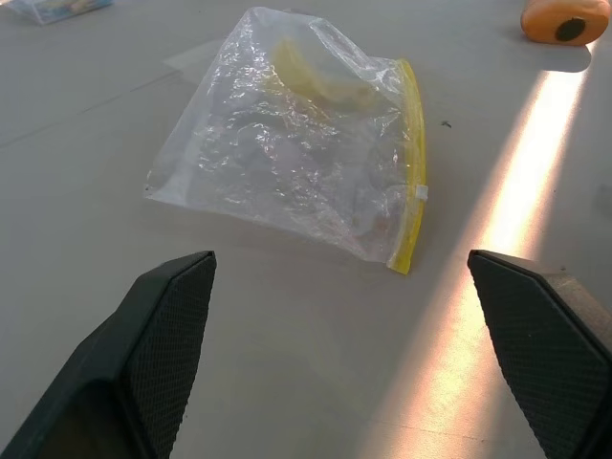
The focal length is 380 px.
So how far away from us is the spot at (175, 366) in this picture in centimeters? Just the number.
7.3
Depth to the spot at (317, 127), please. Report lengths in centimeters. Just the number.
17.7
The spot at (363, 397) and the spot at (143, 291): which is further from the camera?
spot at (363, 397)
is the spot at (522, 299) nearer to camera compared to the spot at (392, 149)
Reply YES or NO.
YES.
